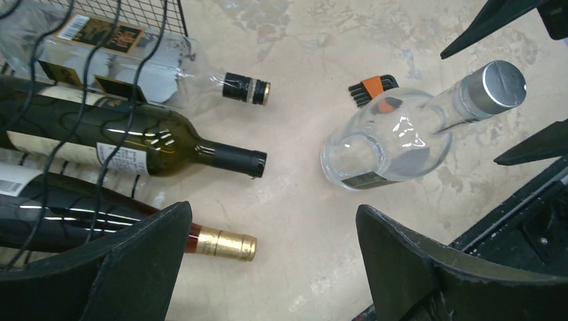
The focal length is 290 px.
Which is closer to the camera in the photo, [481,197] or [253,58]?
[253,58]

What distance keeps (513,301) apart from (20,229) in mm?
341

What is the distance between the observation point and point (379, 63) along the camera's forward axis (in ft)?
1.49

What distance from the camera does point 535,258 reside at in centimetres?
43.7

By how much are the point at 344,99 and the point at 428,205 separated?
0.655ft

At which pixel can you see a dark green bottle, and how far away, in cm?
(167, 150), 28.7 cm

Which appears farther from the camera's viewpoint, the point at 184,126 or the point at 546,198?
the point at 546,198

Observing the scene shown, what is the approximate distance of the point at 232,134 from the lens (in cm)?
38.2

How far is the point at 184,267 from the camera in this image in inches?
13.28

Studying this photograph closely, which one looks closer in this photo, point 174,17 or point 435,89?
point 174,17

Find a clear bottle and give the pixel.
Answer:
[161,77]

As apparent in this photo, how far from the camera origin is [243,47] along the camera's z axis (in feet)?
1.35

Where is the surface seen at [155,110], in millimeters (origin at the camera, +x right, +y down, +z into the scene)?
(-139, -54, 301)

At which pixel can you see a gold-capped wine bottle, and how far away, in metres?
(224, 244), 0.305 metres

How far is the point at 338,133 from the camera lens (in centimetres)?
34.0

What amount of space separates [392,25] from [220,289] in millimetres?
476

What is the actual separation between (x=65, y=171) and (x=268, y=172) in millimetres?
228

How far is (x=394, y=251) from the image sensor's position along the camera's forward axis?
0.10m

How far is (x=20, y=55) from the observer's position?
1.002ft

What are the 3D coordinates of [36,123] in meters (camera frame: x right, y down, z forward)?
(-0.235, -0.036, 0.268)
